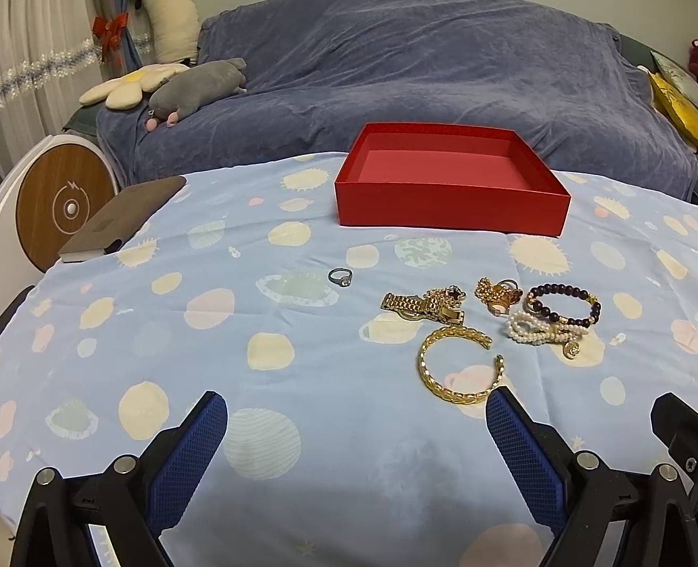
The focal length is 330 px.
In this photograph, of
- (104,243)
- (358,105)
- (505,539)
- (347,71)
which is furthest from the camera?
(347,71)

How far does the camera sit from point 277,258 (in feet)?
1.008

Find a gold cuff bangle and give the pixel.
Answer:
(458, 369)

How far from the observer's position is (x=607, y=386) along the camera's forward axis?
170 millimetres

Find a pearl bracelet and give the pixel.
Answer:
(541, 329)

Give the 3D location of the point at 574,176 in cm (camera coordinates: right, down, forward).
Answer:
(36.5, -18.2, 42.7)

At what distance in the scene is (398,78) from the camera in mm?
1023

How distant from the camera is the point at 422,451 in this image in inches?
6.40

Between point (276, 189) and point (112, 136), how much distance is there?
3.321 ft

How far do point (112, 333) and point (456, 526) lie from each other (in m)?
0.315

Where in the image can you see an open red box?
(450,183)

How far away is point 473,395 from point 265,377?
0.135 m

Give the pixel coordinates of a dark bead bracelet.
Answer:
(565, 303)

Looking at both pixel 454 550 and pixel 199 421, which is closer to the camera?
pixel 199 421

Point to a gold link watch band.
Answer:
[421, 305]

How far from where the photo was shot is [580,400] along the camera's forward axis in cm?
16.8

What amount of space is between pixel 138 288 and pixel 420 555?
0.338m

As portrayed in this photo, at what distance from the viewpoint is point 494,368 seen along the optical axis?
0.646 feet

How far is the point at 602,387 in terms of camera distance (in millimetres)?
171

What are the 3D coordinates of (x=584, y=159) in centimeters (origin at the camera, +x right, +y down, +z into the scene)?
(69.2, -38.4, 74.6)

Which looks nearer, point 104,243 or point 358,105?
point 104,243

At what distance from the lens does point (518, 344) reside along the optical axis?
0.686 feet

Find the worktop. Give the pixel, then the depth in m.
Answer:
(156,329), 0.250 m
